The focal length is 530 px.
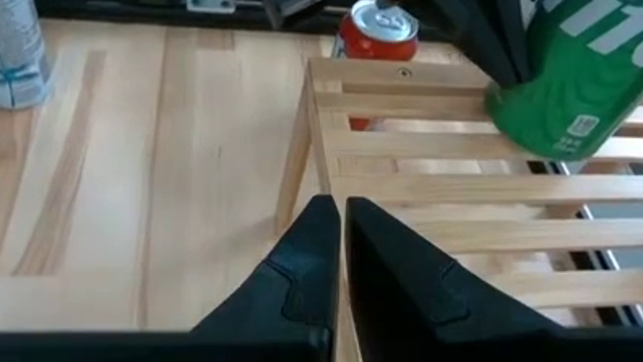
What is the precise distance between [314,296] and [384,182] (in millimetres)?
190

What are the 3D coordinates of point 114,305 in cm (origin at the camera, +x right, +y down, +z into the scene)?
(-14.2, 8.5, 36.3)

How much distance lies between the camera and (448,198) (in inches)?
9.99

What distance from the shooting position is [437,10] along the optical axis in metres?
0.244

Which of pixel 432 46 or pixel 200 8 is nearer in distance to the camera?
pixel 200 8

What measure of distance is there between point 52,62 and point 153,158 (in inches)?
5.94

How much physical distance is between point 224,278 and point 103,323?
8.6 centimetres

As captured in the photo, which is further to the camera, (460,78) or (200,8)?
(200,8)

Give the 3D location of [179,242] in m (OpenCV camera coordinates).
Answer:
(-0.107, 0.046, 0.400)

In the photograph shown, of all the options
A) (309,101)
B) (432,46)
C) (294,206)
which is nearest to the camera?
(309,101)

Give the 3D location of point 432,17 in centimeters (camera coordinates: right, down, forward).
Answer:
(5.4, -8.1, 25.4)

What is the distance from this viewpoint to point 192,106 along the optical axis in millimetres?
482

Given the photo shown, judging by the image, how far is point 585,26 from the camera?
225 mm

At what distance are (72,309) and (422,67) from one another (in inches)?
10.95

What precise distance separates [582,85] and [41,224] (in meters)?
0.364

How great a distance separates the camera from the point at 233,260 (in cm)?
40.1

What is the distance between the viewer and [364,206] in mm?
100

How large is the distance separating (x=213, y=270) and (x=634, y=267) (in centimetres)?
26.5

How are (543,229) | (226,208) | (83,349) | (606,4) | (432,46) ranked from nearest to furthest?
(83,349) < (606,4) < (543,229) < (226,208) < (432,46)

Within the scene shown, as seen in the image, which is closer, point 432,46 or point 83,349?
point 83,349

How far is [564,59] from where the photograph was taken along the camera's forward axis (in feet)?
0.782

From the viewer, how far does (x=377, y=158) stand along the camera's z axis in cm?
26.3

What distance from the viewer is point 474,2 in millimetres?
234
